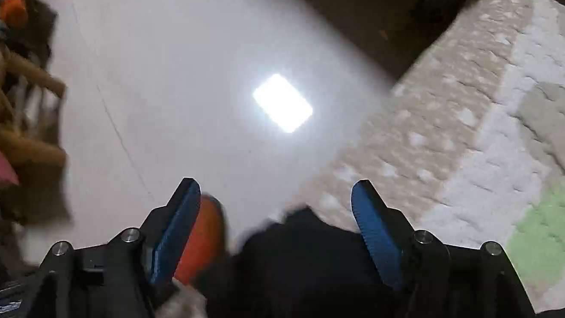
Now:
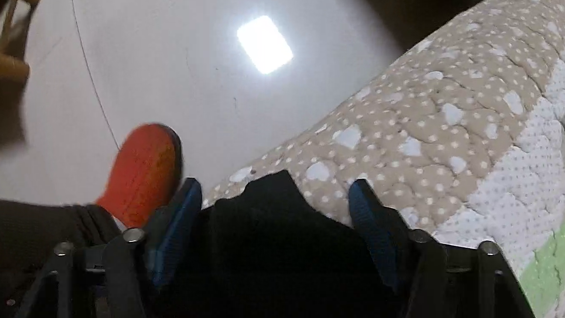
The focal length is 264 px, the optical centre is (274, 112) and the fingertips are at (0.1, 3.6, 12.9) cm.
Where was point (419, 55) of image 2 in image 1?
[394, 99]
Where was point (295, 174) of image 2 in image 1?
[311, 204]
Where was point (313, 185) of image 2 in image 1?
[325, 209]
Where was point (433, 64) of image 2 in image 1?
[403, 105]
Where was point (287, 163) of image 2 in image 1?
[305, 198]
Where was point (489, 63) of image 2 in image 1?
[443, 92]
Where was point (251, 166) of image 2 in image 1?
[281, 207]
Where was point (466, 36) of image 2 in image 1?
[428, 73]
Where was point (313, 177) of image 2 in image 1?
[324, 204]
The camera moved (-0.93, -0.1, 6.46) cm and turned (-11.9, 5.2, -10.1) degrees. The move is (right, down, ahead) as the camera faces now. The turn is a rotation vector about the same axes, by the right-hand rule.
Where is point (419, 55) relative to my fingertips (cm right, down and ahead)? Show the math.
Same point in image 1: (394, 99)
Lens distortion: too large to triangulate
Estimated depth ≈ 16.5 cm
Right of the camera ≈ 10.3 cm
Down from the camera ≈ -4.1 cm
Offset = (right, down, depth) - fingertips = (10.3, -4.1, 16.5) - (0.1, 3.6, 12.9) = (10.2, -7.7, 3.6) cm
If I closed now, would that point be between the fingertips? no
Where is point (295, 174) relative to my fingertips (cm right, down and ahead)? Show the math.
Same point in image 1: (311, 204)
Lens distortion: too large to triangulate
Estimated depth ≈ 14.2 cm
Right of the camera = (x - centre x) * depth / focal length = (295 - 274) * 14.2 / 264 = 1.1 cm
Down from the camera = (y - centre y) * depth / focal length = (174 - 112) * 14.2 / 264 = 3.3 cm
Offset = (right, down, depth) - fingertips = (1.1, 3.3, 14.2) - (0.1, 3.6, 12.9) = (1.0, -0.3, 1.3) cm
If I closed now, would that point be between the fingertips? maybe
